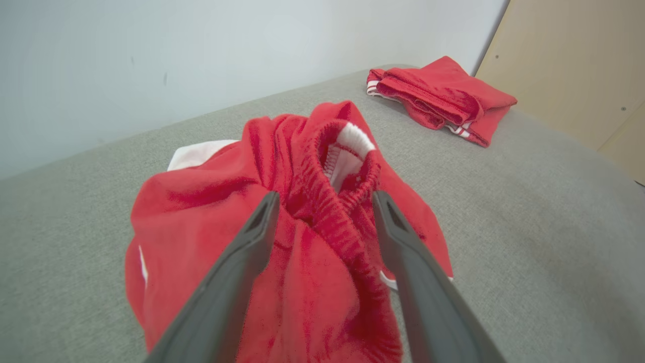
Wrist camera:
1. What's the range from the camera to the spot at pixel (586, 206), in centimeters?
26.9 cm
2. Of the two, the spot at pixel (468, 161) and the spot at pixel (517, 292), which is closest to the camera?
The spot at pixel (517, 292)
3. Does the spot at pixel (199, 85) appear deeper in the image than the spot at pixel (545, 309)? Return a boolean.
True
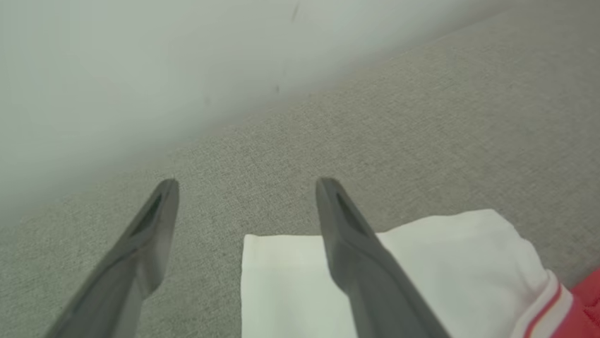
4. What's the range from the camera to the spot at pixel (184, 257), in centimeters?
18.8 cm
5. Of the two, the spot at pixel (6, 108) and the spot at pixel (210, 216), which is closest to the camera?
The spot at pixel (210, 216)
6. Does the spot at pixel (476, 51) appear deeper in the image than the spot at pixel (8, 37)? Return a boolean.
True
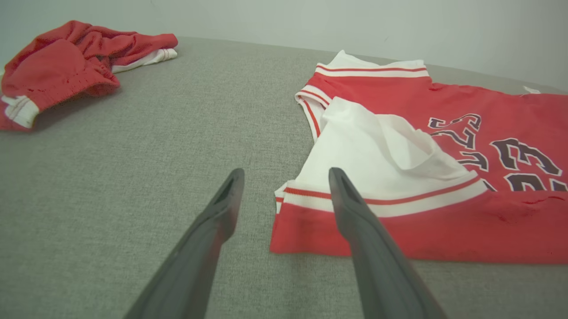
7. What's the range from the camera to the white sleeve at pixel (368, 151), in centimeters?
18.2 cm
8. Of the two, the spot at pixel (488, 225) and the spot at pixel (226, 46), which is closest to the camera?
The spot at pixel (488, 225)
9. Does the spot at pixel (495, 49) appear deeper in the image than the spot at pixel (183, 215)? Return a boolean.
True
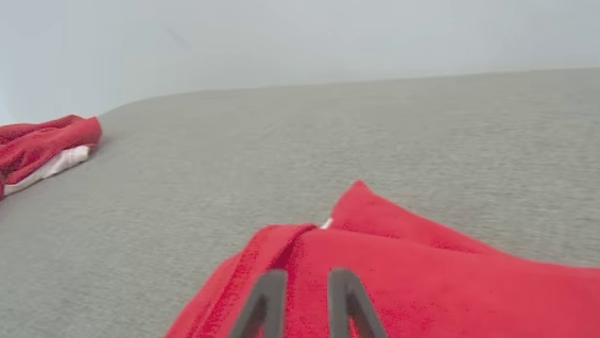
10. What's the range from the camera to the spot at pixel (395, 91), in centimeters?
40.7 cm
11. Of the two, the spot at pixel (181, 60) and the spot at pixel (476, 193), which is closest to the camera?
The spot at pixel (476, 193)
12. Does the spot at pixel (271, 199) appear deeper in the image than the spot at pixel (164, 316)? Return a boolean.
True
